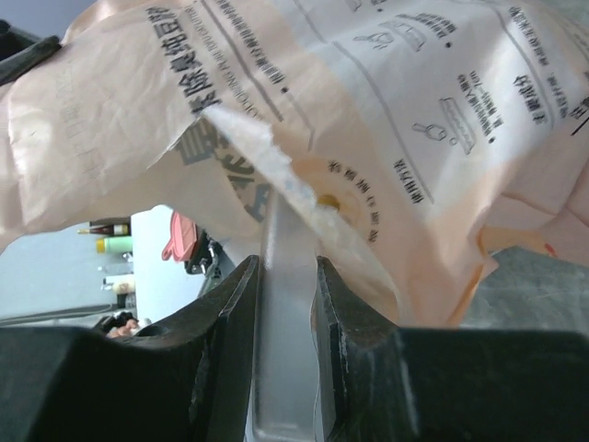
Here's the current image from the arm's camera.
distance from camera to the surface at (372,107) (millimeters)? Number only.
133
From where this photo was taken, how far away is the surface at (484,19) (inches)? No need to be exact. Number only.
6
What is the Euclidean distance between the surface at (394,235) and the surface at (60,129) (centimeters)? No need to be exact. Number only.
13
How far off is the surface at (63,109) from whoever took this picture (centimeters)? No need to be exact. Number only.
14
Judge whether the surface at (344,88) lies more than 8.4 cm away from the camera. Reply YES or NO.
YES
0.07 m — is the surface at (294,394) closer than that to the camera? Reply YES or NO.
NO
